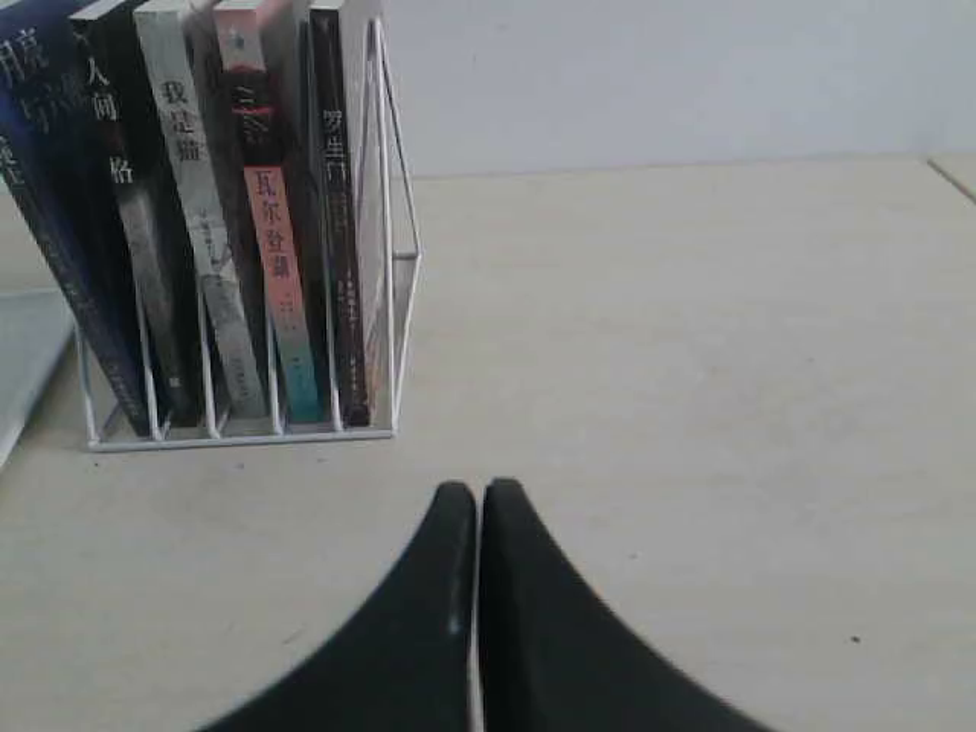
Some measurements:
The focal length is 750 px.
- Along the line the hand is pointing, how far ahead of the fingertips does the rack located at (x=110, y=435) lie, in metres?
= 0.264
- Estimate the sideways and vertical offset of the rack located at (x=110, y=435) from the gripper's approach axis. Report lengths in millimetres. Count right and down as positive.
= [-198, 121]
